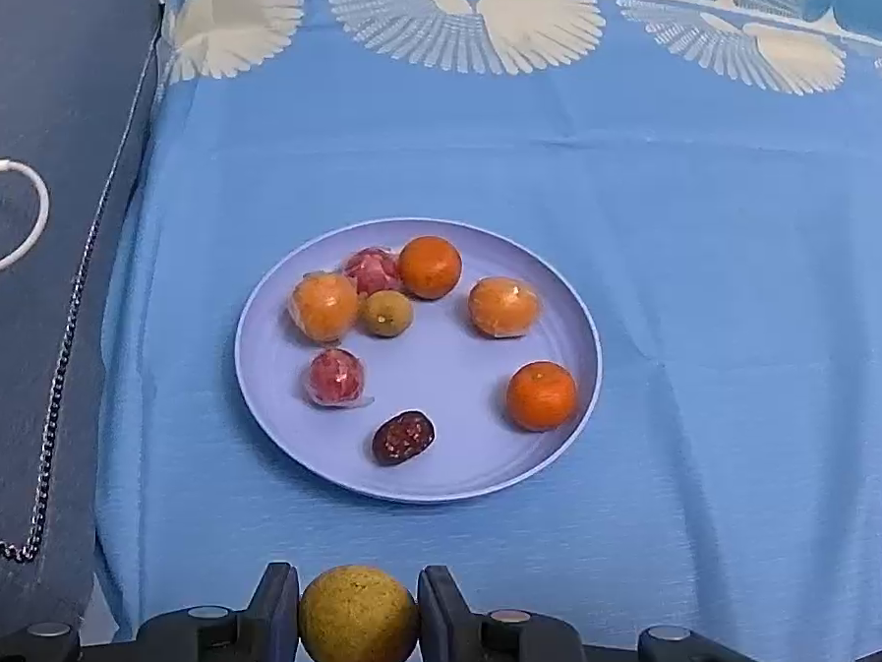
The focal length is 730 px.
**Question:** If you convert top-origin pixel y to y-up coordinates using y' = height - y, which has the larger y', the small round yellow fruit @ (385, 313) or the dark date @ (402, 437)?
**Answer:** The small round yellow fruit

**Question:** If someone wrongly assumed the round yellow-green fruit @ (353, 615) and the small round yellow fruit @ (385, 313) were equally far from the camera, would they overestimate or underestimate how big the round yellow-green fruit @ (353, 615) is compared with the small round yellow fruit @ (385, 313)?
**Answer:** Overestimate

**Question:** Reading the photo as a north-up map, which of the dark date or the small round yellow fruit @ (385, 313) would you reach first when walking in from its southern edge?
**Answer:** The dark date

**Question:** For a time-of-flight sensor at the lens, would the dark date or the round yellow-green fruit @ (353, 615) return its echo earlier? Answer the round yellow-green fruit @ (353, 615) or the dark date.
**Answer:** The round yellow-green fruit

